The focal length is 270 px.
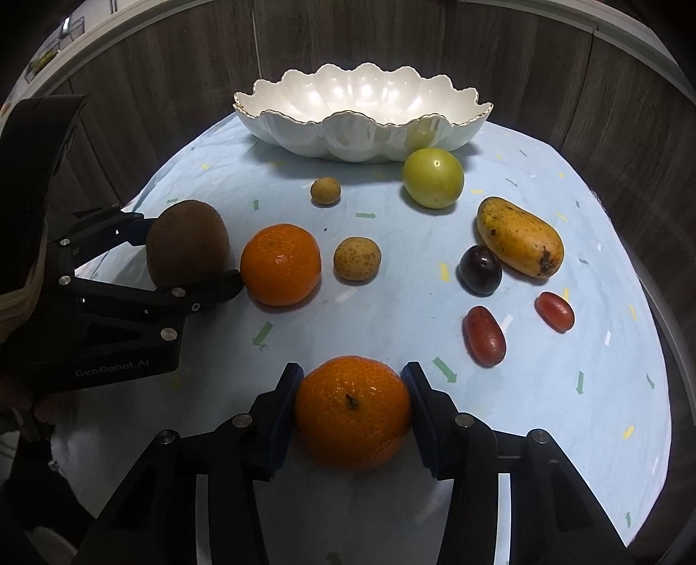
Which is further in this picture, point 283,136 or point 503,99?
point 503,99

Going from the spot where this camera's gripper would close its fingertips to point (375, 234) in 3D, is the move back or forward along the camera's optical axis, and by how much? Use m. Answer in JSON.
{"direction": "forward", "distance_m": 0.049}

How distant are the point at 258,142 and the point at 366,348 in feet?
0.901

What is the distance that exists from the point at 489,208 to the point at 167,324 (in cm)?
19.9

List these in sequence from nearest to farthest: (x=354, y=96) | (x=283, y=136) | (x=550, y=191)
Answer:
1. (x=283, y=136)
2. (x=550, y=191)
3. (x=354, y=96)

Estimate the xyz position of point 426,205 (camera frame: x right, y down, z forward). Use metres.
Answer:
(0.056, -0.071, 0.188)

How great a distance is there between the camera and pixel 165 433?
0.061 metres

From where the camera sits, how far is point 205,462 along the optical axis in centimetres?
6.0

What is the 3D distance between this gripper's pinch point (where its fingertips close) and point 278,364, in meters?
0.038

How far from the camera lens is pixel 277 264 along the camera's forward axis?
0.410ft

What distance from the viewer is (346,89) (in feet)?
1.008

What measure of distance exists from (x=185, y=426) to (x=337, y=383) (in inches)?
3.49

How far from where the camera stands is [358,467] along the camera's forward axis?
0.272 feet

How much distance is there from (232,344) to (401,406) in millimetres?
94

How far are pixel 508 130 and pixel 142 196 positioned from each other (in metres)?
0.529

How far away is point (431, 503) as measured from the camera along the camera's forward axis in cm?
8.9

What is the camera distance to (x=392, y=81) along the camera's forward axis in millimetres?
296

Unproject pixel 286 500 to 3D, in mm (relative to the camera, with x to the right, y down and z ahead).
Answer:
(-28, 88, 91)

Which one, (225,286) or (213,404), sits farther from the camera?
(225,286)

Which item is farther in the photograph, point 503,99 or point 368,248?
point 503,99

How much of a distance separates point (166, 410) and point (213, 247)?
0.309 ft

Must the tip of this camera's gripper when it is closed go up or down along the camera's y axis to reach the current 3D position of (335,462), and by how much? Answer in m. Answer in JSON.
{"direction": "down", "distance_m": 0.021}

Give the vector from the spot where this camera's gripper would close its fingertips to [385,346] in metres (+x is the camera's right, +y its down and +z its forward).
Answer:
(0.016, -0.013, 0.005)

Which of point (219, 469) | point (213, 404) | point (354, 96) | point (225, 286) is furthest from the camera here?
point (354, 96)

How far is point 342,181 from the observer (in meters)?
0.216

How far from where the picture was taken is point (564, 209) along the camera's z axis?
0.672 ft

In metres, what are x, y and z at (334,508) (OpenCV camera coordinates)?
(-0.007, 0.090, 0.090)
